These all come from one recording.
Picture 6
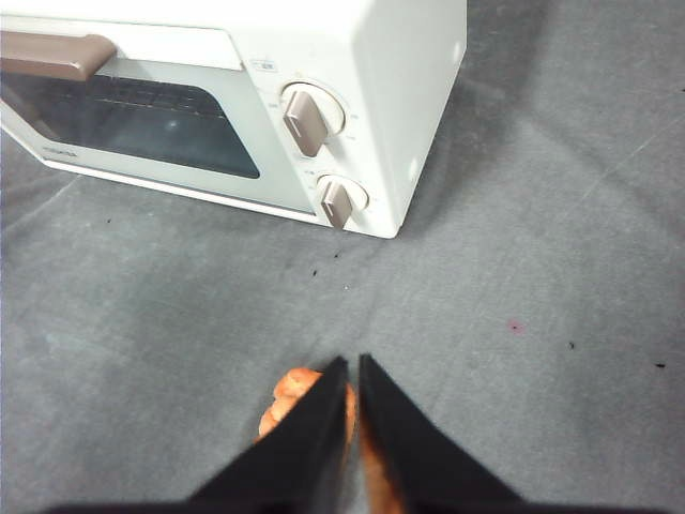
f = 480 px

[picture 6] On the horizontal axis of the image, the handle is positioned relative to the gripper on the left.
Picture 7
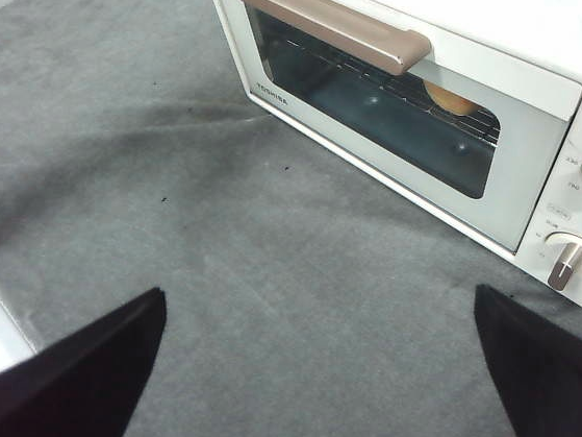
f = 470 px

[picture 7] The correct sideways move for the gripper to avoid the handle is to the left.
